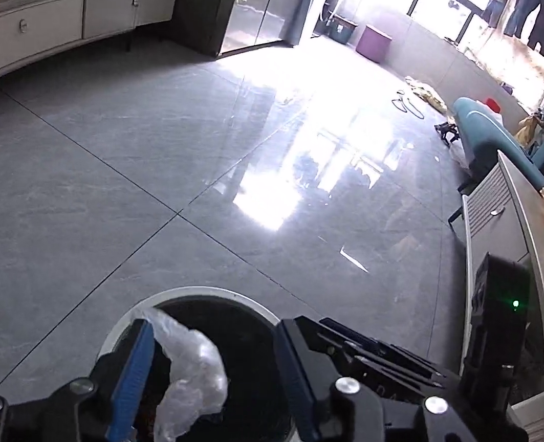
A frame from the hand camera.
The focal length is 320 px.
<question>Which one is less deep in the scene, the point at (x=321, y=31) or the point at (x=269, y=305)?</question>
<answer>the point at (x=269, y=305)</answer>
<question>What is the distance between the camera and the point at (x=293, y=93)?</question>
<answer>152.3cm</answer>
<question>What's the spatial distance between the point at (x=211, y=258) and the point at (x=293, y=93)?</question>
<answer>112.6cm</answer>
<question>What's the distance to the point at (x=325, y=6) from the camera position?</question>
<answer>261.6cm</answer>
